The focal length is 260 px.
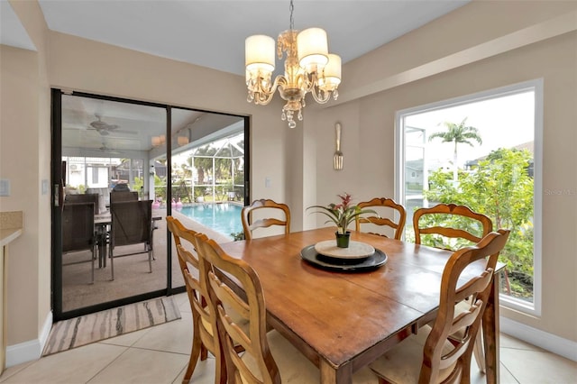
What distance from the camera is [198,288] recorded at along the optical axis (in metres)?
1.27

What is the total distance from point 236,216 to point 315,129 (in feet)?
5.16

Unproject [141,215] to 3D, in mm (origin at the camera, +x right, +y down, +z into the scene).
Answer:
(-1615, 262, 2855)

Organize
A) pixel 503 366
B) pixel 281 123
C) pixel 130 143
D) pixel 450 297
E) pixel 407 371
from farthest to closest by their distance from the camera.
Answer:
pixel 281 123
pixel 130 143
pixel 503 366
pixel 407 371
pixel 450 297

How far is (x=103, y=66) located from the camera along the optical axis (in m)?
2.39

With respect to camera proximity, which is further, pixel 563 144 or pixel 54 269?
pixel 54 269

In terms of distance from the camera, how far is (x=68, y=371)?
174 centimetres

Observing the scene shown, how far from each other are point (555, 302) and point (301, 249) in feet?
6.38

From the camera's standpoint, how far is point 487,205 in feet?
7.84

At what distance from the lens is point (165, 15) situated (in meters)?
2.03

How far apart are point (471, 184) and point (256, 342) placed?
2.57 m

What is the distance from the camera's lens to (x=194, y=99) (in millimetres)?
2863

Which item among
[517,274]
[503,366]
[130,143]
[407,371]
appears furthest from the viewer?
[130,143]

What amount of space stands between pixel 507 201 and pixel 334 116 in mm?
2109

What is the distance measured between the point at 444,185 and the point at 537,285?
1.11 m

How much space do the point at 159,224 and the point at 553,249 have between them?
11.7 ft

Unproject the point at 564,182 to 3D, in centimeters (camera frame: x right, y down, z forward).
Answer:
(199, -7, 188)

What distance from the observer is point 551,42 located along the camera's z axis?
74.7 inches

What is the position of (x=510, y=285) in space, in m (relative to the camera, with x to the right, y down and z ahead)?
(1.92, 0.80, 2.25)

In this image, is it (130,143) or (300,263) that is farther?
(130,143)

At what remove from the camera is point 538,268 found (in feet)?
6.61

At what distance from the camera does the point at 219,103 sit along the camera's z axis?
119 inches

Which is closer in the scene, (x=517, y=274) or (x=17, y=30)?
(x=17, y=30)
